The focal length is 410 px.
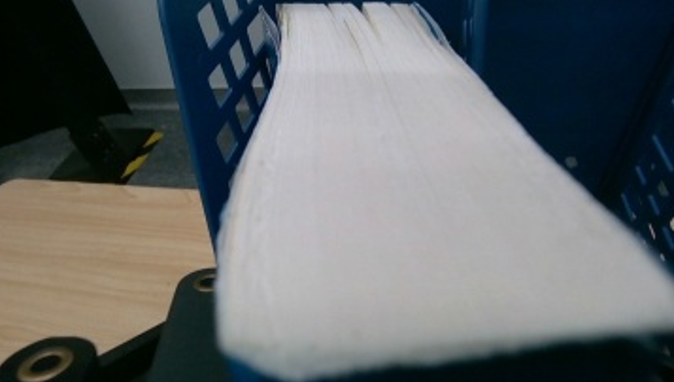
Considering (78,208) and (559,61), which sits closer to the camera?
(559,61)

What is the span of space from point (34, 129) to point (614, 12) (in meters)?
1.758

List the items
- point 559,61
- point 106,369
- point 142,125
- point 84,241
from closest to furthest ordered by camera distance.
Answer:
point 106,369 → point 559,61 → point 84,241 → point 142,125

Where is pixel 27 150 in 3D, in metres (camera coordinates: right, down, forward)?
(-1.263, -0.166, 1.604)

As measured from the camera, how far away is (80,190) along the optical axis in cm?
47.5

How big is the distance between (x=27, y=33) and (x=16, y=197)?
0.979 meters

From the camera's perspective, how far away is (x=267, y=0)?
6.75 inches

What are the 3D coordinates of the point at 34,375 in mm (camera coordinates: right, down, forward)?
(-46, 28, 60)

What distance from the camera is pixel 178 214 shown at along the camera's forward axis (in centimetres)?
42.4

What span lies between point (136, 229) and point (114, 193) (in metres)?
0.075

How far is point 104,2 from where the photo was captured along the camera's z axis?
4.527ft

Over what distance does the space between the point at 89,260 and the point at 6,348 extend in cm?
9.7

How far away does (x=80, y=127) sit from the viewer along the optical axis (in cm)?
138.8

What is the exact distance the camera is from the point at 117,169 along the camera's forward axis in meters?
1.464

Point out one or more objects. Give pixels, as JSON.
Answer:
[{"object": "thick book", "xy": [410, 190]}]

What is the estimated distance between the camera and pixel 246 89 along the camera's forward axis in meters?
0.161

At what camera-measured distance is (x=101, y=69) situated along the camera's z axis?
135.0 cm

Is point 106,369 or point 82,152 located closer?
point 106,369
